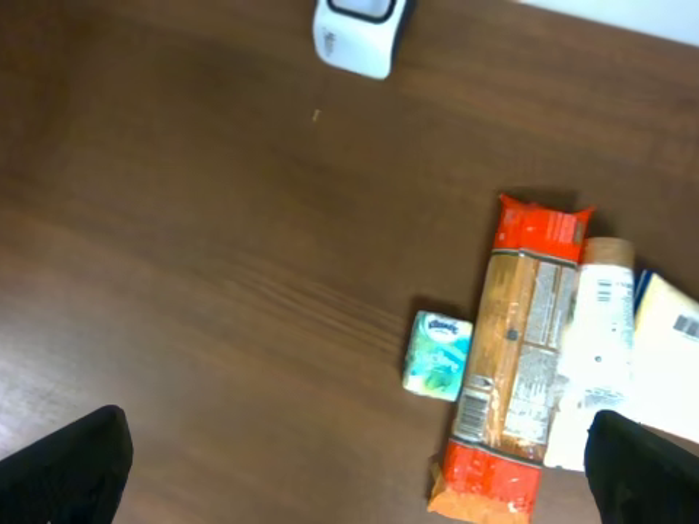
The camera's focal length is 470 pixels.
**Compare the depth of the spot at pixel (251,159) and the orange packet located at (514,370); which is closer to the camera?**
The orange packet located at (514,370).

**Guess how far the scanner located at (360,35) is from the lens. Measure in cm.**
48.8 centimeters.

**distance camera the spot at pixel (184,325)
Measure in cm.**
51.2 centimeters.

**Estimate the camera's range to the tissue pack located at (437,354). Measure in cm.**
44.7 centimeters.

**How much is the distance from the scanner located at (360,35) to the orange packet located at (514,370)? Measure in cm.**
36.6 centimeters.

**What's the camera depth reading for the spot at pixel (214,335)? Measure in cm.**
50.5 centimeters.

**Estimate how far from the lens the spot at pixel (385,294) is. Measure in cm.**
49.3 centimeters.

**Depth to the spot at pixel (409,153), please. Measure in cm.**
52.2 centimeters.

